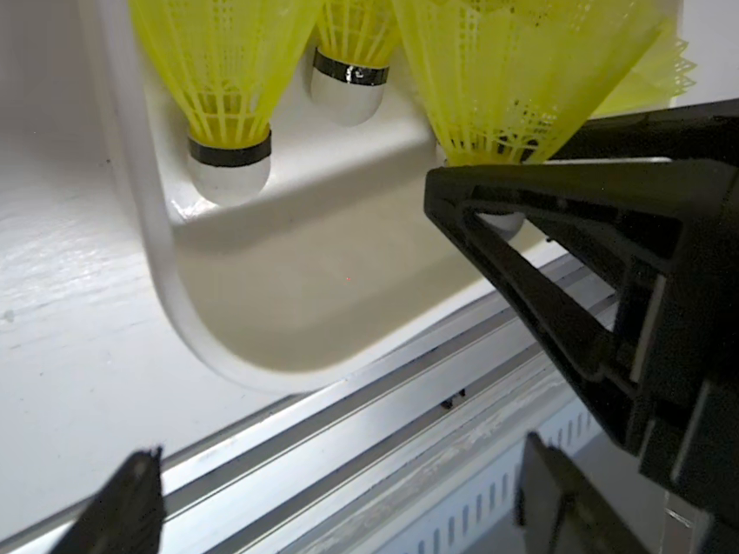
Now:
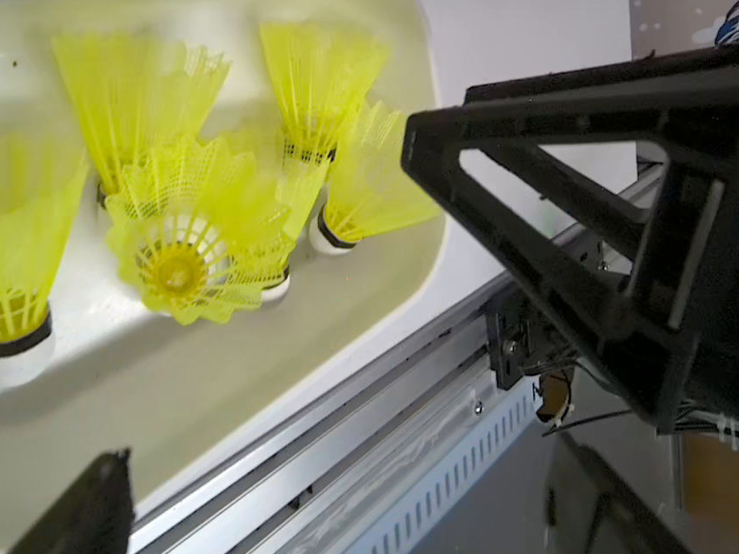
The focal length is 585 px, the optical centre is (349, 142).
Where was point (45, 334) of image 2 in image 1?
[266, 151]
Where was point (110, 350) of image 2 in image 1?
[307, 194]
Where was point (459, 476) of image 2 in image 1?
hidden
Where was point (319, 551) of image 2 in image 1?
[468, 457]
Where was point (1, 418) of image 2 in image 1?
[203, 244]
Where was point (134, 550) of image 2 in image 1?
[305, 415]
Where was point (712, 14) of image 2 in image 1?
out of view
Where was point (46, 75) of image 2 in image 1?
out of view
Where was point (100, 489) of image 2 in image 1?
on the gripper
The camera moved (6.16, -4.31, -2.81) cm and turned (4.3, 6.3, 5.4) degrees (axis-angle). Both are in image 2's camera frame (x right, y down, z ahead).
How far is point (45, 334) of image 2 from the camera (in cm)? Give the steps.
In image 1: (266, 151)
Lens distortion: small, but non-square pixels can throw off triangulation
Estimated depth ~ 20.2 cm
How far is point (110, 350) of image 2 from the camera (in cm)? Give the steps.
In image 1: (307, 194)
Lens distortion: small, but non-square pixels can throw off triangulation
Estimated depth ~ 24.4 cm
